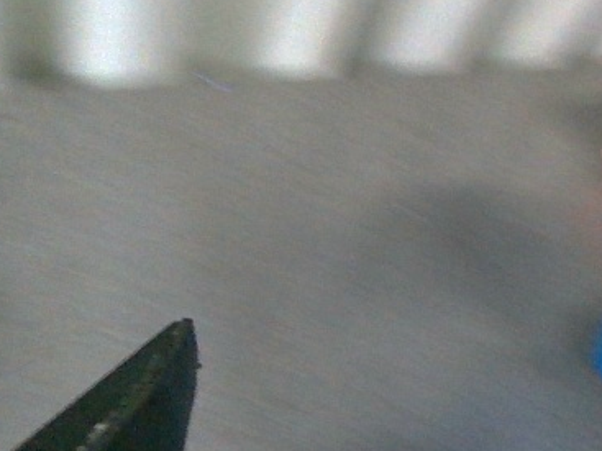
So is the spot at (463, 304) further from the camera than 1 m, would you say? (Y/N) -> N
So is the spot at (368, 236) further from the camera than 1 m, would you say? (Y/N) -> N
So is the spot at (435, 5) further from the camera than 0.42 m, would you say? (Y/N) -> Y
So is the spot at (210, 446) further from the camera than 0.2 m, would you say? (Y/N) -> Y
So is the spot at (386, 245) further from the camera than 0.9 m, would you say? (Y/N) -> N
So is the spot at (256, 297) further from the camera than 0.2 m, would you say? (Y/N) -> Y
